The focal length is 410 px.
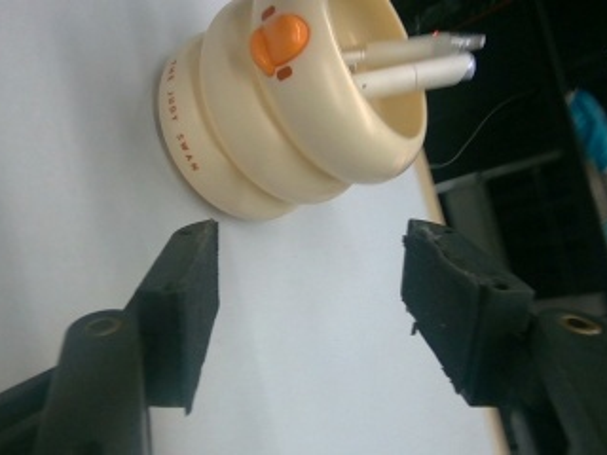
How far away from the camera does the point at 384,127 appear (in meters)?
0.154

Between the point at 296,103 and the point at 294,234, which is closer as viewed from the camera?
the point at 296,103

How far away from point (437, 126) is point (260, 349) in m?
1.820

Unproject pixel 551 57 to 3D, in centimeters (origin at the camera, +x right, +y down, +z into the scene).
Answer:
(91.7, -63.2, 159.4)

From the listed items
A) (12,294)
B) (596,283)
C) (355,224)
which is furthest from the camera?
(596,283)

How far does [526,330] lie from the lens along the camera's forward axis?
0.067 m

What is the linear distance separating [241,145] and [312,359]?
5.42 inches

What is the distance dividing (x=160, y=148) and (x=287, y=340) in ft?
0.402

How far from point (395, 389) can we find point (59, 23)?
0.298m

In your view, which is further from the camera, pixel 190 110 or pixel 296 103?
pixel 190 110

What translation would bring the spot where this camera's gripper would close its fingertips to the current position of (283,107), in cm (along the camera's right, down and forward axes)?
(-0.8, -5.2, 3.5)

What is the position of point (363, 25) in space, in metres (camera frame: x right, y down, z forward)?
(0.029, -0.099, 0.204)

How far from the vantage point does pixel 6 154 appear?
140 millimetres

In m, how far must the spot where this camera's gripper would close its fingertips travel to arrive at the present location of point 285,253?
0.135

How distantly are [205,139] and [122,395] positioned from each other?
0.137 m

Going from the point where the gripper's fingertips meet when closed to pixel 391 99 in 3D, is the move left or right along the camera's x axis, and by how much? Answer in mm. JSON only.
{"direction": "right", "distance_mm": 44}

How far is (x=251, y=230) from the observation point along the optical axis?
228mm

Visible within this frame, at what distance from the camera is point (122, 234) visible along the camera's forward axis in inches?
6.61

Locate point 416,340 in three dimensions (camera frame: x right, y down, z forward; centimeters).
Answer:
(9.2, 9.3, 34.7)

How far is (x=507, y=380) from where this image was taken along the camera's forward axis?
0.230 ft

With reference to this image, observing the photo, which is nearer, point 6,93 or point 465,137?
point 6,93

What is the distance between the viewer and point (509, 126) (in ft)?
5.487

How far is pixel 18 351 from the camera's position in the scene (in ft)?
0.424

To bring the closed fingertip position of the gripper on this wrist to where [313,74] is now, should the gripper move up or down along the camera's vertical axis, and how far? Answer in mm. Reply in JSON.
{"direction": "up", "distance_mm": 59}

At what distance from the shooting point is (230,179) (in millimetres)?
183

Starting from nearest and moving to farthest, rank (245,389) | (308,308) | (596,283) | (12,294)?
(12,294) → (245,389) → (308,308) → (596,283)
